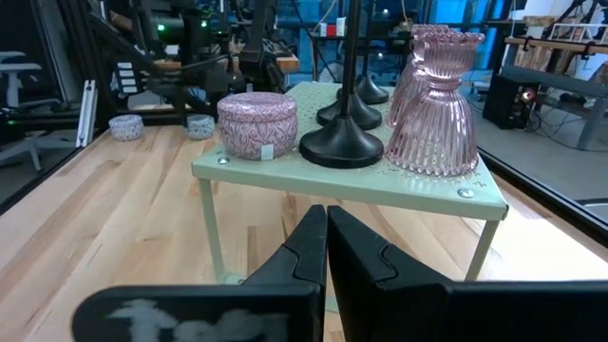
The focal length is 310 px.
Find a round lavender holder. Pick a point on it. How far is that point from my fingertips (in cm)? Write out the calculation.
Where the fingertips would meet: pixel (333, 224), depth ~ 10.9 cm
Round lavender holder: pixel (258, 119), depth ~ 21.8 cm
Ahead = object depth - fingertip depth = 21.8 - 10.9 = 10.9 cm
Right of the fingertips ~ -4.2 cm
Down from the fingertips ~ -5.5 cm
Total distance = sqrt(ahead**2 + right**2 + down**2) = sqrt(10.9**2 + (-4.2)**2 + (-5.5)**2) = 12.9 cm
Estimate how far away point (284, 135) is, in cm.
23.3
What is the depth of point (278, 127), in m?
0.23
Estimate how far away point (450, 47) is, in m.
0.20
